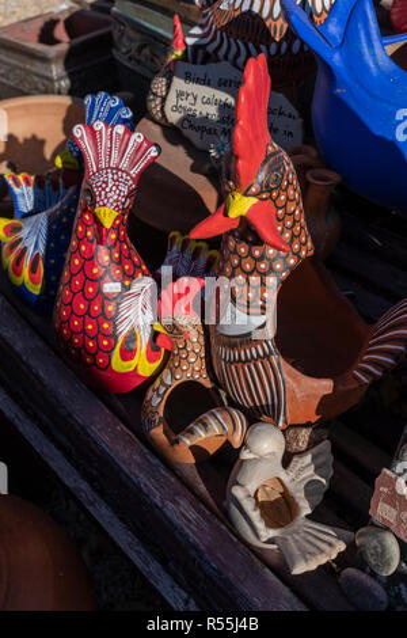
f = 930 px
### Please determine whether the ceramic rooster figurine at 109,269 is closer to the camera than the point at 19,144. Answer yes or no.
Yes.

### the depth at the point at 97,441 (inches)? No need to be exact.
The camera is 34 inches from the point at 97,441.

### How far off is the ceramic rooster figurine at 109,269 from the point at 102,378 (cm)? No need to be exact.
Roughly 11 centimeters.

